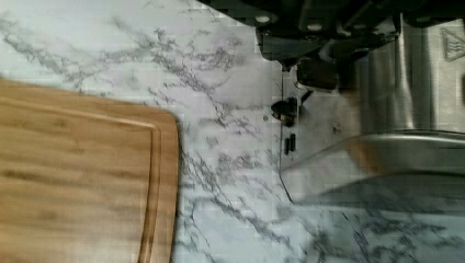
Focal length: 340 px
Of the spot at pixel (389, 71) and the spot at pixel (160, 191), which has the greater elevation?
The spot at pixel (389, 71).
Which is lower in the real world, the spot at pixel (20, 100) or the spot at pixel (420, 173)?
The spot at pixel (20, 100).
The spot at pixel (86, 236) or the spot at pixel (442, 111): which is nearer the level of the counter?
The spot at pixel (86, 236).
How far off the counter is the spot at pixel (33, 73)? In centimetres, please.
0.0 centimeters.
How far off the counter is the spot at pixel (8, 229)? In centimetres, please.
1.8 centimeters.
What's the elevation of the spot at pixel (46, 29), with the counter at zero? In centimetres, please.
0.0 centimeters.
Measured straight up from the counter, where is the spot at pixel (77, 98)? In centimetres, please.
1.7 centimeters.
